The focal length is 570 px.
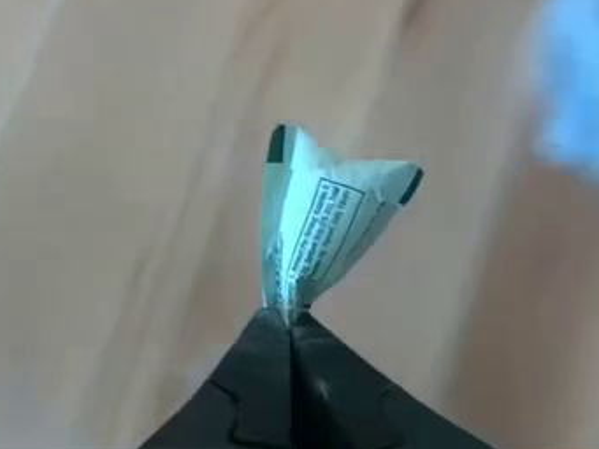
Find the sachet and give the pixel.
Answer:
[281, 295]

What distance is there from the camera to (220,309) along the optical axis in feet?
0.486

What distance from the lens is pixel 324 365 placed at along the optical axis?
0.083 metres

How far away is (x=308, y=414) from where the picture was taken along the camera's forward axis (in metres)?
0.083

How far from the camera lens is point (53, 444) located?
134 mm

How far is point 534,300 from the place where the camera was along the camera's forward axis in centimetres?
16.6

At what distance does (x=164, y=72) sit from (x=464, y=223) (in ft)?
0.308

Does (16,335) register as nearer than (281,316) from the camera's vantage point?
No

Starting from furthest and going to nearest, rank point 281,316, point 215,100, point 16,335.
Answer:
point 215,100
point 16,335
point 281,316

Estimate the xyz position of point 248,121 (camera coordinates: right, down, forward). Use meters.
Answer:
(-0.014, -0.028, 0.158)

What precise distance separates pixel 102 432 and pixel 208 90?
9.5cm

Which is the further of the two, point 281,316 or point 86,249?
point 86,249

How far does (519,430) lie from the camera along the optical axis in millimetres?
159

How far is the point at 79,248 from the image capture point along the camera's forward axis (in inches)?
5.66

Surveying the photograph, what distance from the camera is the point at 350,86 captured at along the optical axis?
0.166m

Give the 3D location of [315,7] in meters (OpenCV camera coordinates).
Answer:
(0.004, -0.063, 0.168)

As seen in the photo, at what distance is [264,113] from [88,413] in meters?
0.092

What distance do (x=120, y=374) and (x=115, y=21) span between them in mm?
96
